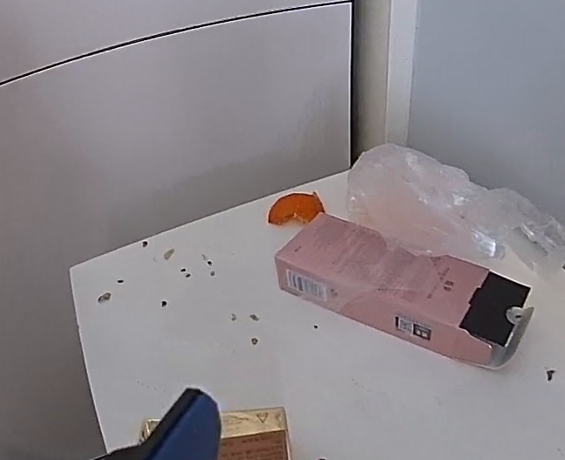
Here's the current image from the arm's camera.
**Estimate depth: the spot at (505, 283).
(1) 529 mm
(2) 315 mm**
(2)

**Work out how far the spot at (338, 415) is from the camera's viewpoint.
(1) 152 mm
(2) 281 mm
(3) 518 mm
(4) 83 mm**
(2)

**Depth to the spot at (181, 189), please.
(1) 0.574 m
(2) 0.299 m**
(1)

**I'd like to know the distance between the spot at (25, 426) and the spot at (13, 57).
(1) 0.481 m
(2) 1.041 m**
(1)

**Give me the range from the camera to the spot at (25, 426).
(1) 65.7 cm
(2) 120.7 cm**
(1)

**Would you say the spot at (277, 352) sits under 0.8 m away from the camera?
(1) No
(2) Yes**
(2)

